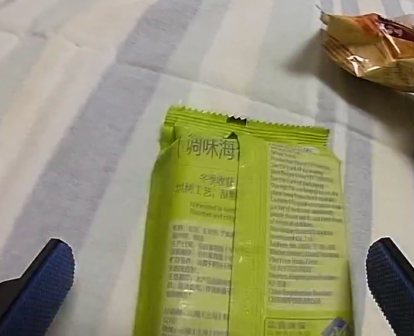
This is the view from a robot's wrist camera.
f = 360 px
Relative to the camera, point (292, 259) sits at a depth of 13 cm.
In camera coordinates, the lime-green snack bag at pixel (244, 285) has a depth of 12 cm.
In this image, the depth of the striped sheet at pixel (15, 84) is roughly 18 cm.
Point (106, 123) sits 18 cm from the camera.
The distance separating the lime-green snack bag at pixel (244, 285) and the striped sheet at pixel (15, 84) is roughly 16 cm.
